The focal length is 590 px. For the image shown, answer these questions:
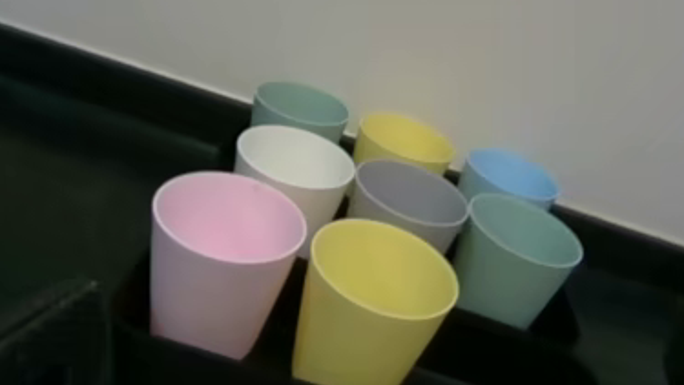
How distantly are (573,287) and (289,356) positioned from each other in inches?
11.28

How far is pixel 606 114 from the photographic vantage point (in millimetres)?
485

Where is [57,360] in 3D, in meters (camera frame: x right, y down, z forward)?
(-0.040, 0.024, 0.087)

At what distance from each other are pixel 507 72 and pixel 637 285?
0.232 metres

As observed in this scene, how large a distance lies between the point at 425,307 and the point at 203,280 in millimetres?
116

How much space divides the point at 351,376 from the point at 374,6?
30.0 centimetres

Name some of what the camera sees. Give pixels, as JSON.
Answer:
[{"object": "pink cup", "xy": [225, 260]}]

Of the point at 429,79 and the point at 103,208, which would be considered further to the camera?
the point at 429,79

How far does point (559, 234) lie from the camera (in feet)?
1.304

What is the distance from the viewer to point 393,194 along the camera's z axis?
406mm

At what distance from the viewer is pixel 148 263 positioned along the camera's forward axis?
0.318m

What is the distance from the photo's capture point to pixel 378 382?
0.962ft

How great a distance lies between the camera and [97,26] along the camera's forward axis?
50.6 centimetres

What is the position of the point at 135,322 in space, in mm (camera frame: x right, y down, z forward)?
(-105, 65, 310)

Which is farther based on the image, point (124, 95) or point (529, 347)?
point (124, 95)

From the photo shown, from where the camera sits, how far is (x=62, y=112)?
516 millimetres

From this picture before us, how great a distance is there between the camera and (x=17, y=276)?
1.127 ft

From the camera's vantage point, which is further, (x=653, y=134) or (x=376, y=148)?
(x=653, y=134)
